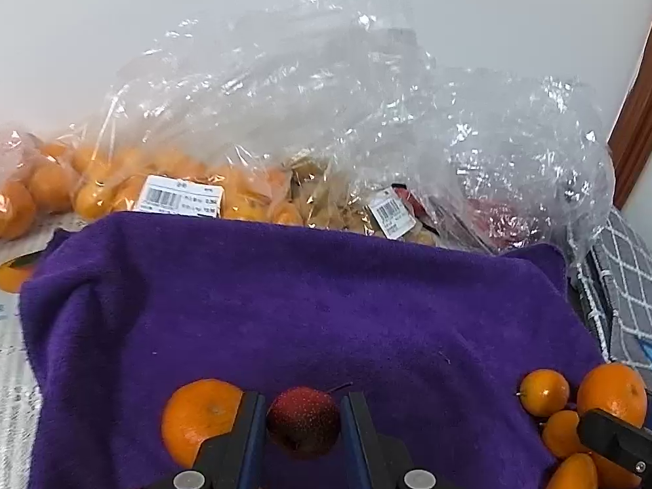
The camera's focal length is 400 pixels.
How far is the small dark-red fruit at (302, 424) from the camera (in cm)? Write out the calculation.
Actual span ≈ 2.2 cm
Endpoints: (301, 457), (305, 387)
Apparent span = √((305 − 301)² + (457 − 387)²) = 70 px
Distance from the camera = focal length × actual span / apparent span = 400 × 2.2 / 70 = 12.6 cm
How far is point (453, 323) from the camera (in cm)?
26.8
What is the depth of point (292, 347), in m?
0.219
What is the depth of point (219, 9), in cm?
26.7
